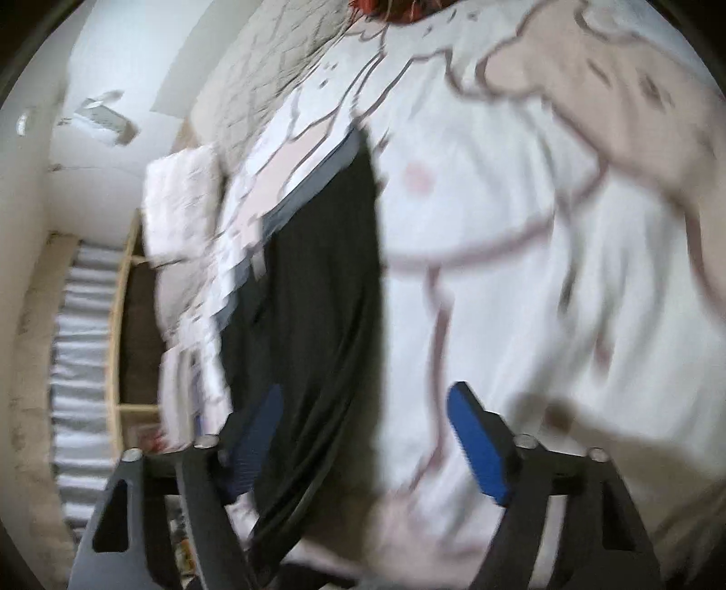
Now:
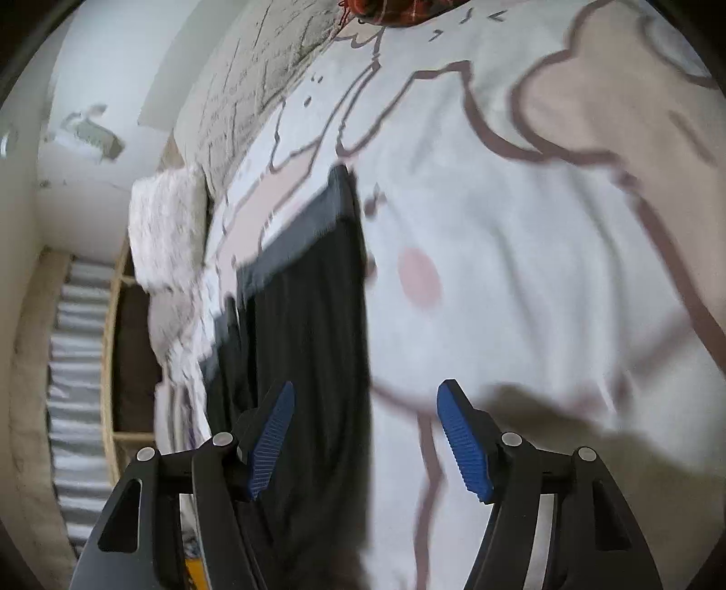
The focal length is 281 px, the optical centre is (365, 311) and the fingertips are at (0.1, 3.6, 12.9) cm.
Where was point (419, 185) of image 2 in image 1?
[415, 125]
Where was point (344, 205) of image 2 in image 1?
[361, 147]
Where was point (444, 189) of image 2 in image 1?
[433, 125]
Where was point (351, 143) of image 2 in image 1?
[364, 108]
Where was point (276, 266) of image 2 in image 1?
[299, 204]
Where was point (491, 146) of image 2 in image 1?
[463, 98]
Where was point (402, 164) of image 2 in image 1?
[403, 115]
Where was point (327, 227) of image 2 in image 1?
[346, 165]
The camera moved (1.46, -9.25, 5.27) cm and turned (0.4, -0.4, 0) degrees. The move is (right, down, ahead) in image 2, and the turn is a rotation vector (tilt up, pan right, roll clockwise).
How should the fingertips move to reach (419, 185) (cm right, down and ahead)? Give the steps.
Same point in image 1: (415, 125)
Lens distortion: too large to triangulate
Depth by eye ≈ 17.5 cm
Right of the camera ≈ 3.7 cm
Down from the camera ≈ -8.5 cm
Offset = (right, down, depth) − fingertips = (3.7, -8.5, 17.5) − (0.1, 3.6, 12.9) = (3.6, -12.1, 4.6) cm
Is that point where the fingertips would close? no
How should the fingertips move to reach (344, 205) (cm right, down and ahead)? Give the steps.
Same point in image 1: (361, 147)
Lens distortion: too large to triangulate
Depth by eye ≈ 22.7 cm
Right of the camera ≈ -1.8 cm
Down from the camera ≈ -9.0 cm
Offset = (right, down, depth) − fingertips = (-1.8, -9.0, 22.7) − (0.1, 3.6, 12.9) = (-1.9, -12.6, 9.8) cm
Is that point where the fingertips would close? no
